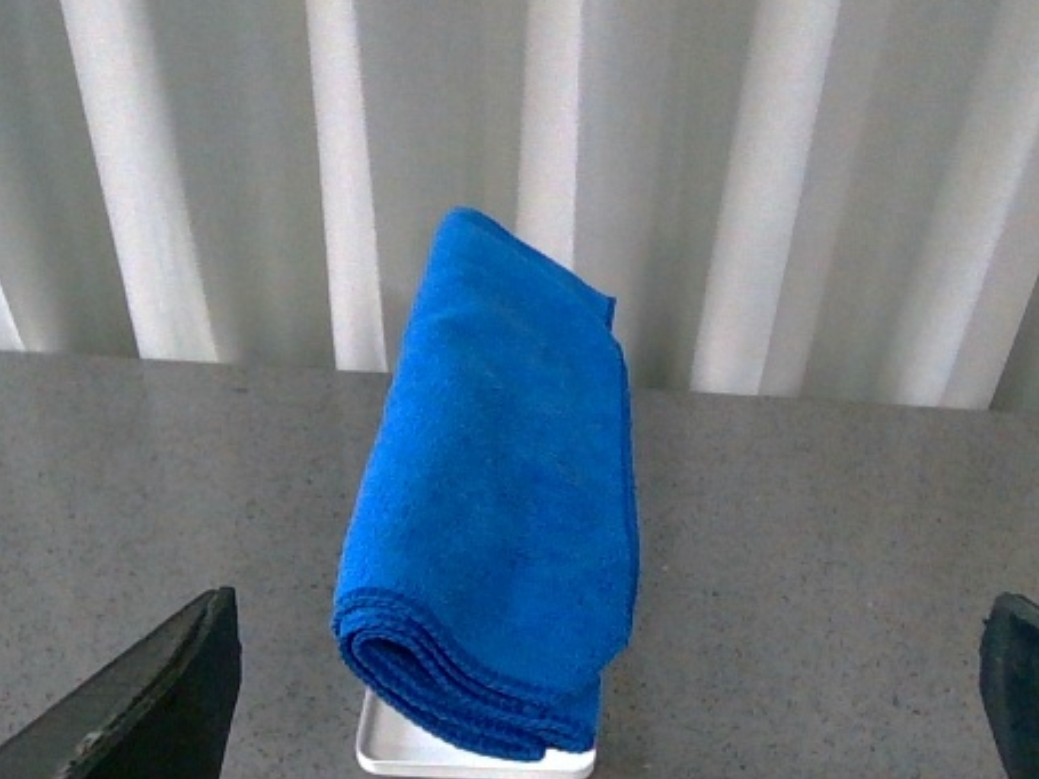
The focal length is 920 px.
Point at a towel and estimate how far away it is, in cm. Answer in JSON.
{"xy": [487, 572], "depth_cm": 31.7}
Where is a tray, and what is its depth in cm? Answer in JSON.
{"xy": [391, 748], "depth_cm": 40.7}
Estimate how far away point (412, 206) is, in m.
0.651
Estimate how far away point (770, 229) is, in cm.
63.5
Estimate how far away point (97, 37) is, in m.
0.580
